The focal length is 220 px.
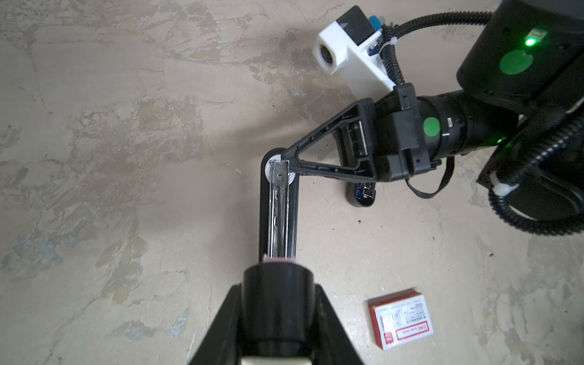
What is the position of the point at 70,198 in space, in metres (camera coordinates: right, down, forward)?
(-0.232, 0.016, 0.209)

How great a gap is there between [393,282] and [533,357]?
204 mm

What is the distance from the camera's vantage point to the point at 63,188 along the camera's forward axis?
0.209m

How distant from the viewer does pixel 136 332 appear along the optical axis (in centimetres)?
20.3

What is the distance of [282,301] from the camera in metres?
0.075

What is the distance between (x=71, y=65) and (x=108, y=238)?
204 millimetres

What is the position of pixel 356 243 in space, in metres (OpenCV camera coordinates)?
(0.079, 0.071, 0.282)

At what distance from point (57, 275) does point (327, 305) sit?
10.49 inches

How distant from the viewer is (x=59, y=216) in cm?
20.4

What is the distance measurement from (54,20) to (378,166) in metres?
0.415

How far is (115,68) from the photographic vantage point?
25.0 cm

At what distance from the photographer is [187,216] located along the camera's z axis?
0.236m

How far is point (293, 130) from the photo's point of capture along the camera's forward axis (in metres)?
0.294

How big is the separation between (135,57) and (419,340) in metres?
0.478

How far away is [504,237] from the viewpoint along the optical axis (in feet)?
1.134

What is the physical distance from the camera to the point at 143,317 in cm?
20.7

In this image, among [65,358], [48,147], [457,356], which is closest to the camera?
[65,358]

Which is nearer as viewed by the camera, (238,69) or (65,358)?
(65,358)

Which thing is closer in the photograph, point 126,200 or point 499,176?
point 499,176

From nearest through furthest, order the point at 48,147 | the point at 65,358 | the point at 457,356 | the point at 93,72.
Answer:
the point at 65,358 < the point at 48,147 < the point at 93,72 < the point at 457,356

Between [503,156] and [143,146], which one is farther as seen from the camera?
[143,146]

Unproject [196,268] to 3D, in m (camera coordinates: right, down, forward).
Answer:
(-0.102, 0.085, 0.228)

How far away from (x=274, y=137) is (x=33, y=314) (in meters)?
0.288
